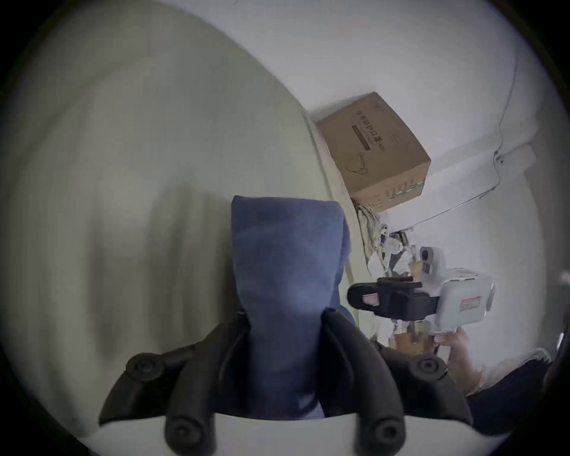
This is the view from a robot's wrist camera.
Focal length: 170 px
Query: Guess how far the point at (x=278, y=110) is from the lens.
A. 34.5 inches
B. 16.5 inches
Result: B
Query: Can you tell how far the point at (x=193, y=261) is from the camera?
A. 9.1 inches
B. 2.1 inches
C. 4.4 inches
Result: C
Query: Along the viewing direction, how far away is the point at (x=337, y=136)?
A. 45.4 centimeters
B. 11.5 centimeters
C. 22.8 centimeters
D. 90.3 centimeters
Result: D
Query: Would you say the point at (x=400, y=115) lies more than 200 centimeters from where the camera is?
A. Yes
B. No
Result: B
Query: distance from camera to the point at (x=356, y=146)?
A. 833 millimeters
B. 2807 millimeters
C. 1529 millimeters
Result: A
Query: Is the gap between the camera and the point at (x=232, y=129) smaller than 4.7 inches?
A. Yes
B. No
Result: B
